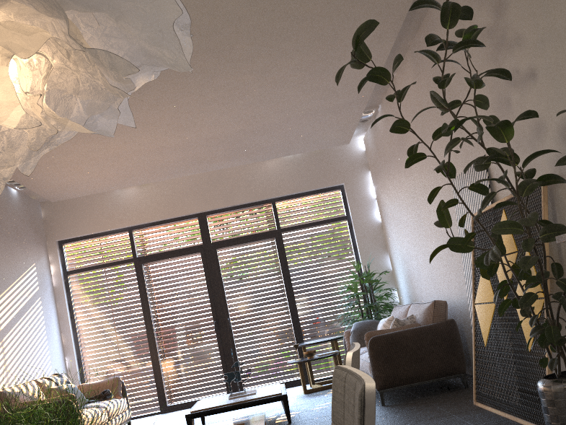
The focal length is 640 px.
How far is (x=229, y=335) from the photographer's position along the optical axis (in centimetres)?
968

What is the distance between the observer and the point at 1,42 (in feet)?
4.45

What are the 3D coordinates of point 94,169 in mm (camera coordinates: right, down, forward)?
(-2463, -554, 8354)

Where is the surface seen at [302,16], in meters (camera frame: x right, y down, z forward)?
(0.16, -1.60, 5.34)

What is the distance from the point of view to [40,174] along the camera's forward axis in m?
8.05

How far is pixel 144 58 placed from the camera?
5.52ft

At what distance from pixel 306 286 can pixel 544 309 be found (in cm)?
629

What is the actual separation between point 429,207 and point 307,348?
357cm

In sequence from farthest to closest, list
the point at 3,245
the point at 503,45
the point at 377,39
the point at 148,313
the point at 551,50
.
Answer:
the point at 148,313 → the point at 3,245 → the point at 377,39 → the point at 503,45 → the point at 551,50

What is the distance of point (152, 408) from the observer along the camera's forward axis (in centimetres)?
954

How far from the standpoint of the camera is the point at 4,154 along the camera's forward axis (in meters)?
1.70

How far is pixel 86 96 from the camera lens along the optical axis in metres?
1.77

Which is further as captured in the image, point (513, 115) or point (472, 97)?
point (472, 97)

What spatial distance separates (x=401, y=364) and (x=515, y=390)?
180 cm

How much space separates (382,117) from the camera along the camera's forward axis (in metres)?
4.54

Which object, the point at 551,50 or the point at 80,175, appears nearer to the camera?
the point at 551,50

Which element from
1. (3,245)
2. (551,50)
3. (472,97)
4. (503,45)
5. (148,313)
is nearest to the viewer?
(551,50)

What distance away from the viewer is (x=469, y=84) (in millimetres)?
3838

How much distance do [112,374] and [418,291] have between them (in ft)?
15.7

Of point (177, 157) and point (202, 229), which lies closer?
point (177, 157)

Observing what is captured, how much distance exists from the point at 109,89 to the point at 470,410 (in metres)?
4.48

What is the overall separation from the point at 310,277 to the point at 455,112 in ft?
15.3

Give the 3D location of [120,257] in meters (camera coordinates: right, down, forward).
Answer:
(-2.54, 0.71, 9.93)
